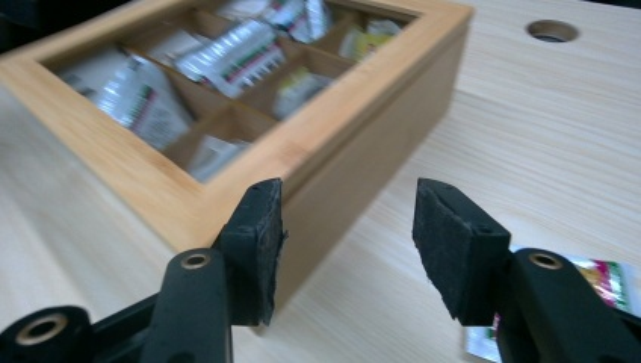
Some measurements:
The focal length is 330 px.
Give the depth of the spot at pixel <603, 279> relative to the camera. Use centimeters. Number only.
17.3
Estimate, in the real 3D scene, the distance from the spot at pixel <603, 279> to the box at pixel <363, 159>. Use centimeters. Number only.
14.2
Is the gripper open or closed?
The gripper is open, with a clear gap between its two fingers.
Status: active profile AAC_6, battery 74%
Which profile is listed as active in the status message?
AAC_6
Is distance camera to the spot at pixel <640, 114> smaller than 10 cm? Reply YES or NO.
NO
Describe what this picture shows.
A black two-fingered gripper is held over a light tabletop beside a divided wooden organizer holding small packets, with another shiny packet lying on the table at the right.
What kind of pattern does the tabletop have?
It has a pale, streaky wood-grain pattern.
